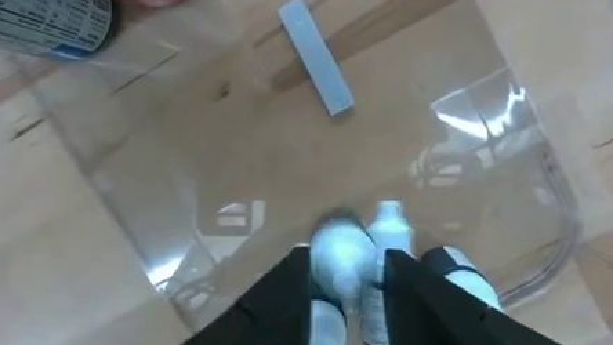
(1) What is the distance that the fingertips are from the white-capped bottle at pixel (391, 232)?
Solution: 1.8 inches
